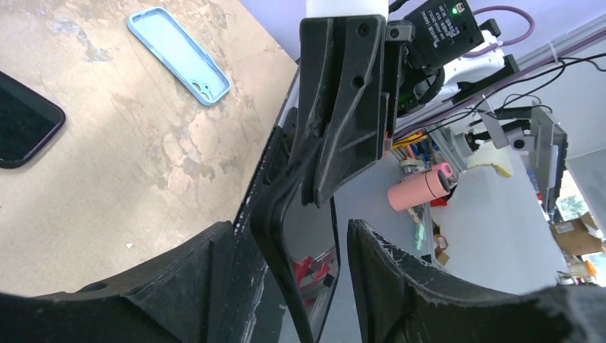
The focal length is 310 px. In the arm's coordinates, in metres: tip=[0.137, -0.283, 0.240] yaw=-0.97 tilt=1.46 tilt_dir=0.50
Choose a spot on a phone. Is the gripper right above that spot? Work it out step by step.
Phone: pixel (32, 118)
Going straight down, the gripper lands at: (288, 227)
Gap right in the picture ≈ -0.127 m
Gap up in the picture ≈ 0.135 m
Picture right, in the arm's axes = (cos(yaw), sin(yaw)) = (cos(-0.97), sin(-0.97)) = (0.565, -0.825)
Picture up, in the arm's axes = (-sin(yaw), cos(yaw)) = (0.825, 0.565)
Move = gap right × picture right + gap up × picture up = -0.127 × (0.565, -0.825) + 0.135 × (0.825, 0.565) = (0.040, 0.181) m
Target = tip + move = (0.137, -0.283) + (0.040, 0.181) = (0.177, -0.102) m
Distance to move = √(0.040² + 0.181²) = 0.185 m
Lined up (within 0.02 m)? 0.185 ≥ 0.02, so no
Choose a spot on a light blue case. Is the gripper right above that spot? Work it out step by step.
Light blue case: pixel (154, 26)
Going straight down, the gripper lands at: (288, 227)
Gap right in the picture ≈ -0.075 m
Gap up in the picture ≈ 0.353 m
Picture right, in the arm's axes = (cos(yaw), sin(yaw)) = (cos(-0.97), sin(-0.97)) = (0.565, -0.825)
Picture up, in the arm's axes = (-sin(yaw), cos(yaw)) = (0.825, 0.565)
Move = gap right × picture right + gap up × picture up = -0.075 × (0.565, -0.825) + 0.353 × (0.825, 0.565) = (0.249, 0.261) m
Target = tip + move = (0.137, -0.283) + (0.249, 0.261) = (0.386, -0.022) m
Distance to move = √(0.249² + 0.261²) = 0.361 m
Lined up (within 0.02 m)? 0.361 ≥ 0.02, so no
